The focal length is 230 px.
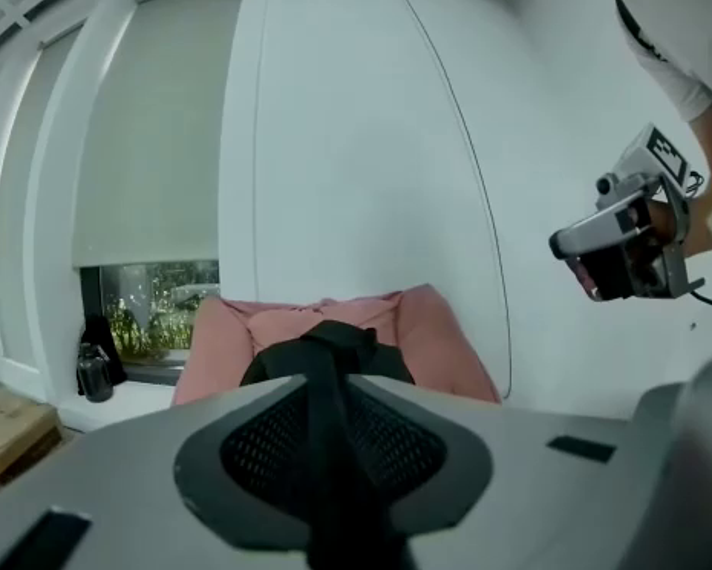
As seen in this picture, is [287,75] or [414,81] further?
[414,81]

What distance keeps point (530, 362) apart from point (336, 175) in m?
1.02

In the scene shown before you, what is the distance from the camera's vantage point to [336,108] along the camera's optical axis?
1.887 ft

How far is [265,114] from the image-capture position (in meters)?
0.53

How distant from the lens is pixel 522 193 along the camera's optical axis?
750 mm

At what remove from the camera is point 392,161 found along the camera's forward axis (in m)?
0.63

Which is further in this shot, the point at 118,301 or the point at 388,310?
the point at 118,301

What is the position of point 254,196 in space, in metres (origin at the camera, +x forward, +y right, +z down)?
(0.555, -0.271, -0.236)

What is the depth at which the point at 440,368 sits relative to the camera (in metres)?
0.52

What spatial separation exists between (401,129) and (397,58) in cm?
30.6

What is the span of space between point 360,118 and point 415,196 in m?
0.29

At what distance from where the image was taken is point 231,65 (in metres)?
0.46

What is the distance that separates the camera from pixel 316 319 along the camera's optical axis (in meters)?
0.56

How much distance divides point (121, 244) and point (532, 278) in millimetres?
1579

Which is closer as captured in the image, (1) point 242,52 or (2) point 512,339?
(1) point 242,52

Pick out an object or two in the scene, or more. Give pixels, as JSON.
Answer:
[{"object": "backpack", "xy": [371, 343]}]

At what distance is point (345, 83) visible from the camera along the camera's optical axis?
1.869 feet

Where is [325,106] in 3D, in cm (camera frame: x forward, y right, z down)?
(56.8, -8.1, -53.4)
